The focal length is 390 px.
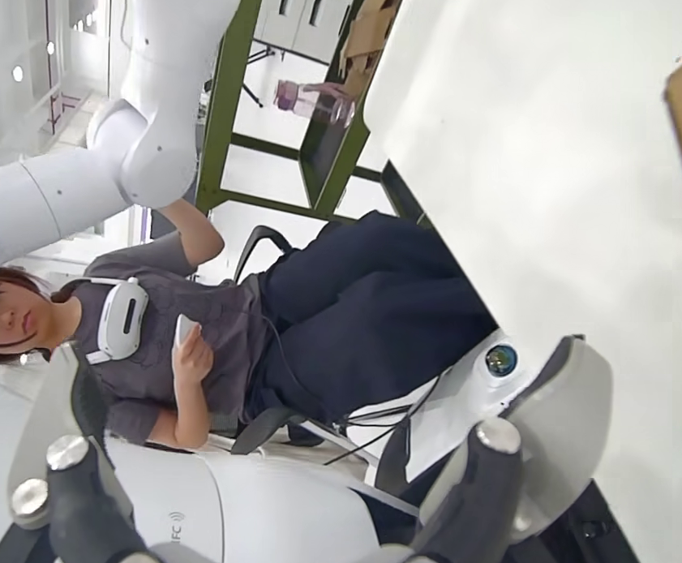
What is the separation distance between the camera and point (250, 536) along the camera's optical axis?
28.9cm

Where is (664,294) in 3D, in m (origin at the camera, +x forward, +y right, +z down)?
(0.196, 0.158, 0.006)

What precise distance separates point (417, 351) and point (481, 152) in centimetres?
38.3

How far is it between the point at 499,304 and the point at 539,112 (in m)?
0.135

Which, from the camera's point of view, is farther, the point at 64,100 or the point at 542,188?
the point at 64,100

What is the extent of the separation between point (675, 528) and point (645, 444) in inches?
1.52

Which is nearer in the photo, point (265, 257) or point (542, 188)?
point (542, 188)

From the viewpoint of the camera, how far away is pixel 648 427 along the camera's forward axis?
0.190m

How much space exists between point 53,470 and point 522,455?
0.098 m

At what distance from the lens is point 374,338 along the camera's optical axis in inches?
25.31

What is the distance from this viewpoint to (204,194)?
933mm

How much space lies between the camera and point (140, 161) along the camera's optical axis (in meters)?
0.411

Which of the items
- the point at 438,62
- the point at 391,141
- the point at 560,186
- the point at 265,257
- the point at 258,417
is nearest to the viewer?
the point at 560,186

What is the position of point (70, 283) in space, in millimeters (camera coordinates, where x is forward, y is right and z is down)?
(756, -581, 1)

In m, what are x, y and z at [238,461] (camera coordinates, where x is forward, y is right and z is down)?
(0.364, -0.105, 0.181)

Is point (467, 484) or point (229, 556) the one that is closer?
point (467, 484)

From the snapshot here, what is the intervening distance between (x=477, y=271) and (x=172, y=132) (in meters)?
0.348

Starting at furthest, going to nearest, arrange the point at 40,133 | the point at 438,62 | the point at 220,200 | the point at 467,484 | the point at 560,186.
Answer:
1. the point at 40,133
2. the point at 220,200
3. the point at 438,62
4. the point at 560,186
5. the point at 467,484

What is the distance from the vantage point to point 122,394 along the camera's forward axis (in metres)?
0.765

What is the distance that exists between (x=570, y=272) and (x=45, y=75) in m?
7.883

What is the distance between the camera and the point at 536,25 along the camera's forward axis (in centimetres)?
29.3

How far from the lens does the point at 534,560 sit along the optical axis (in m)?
0.074

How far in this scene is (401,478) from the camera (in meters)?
0.739
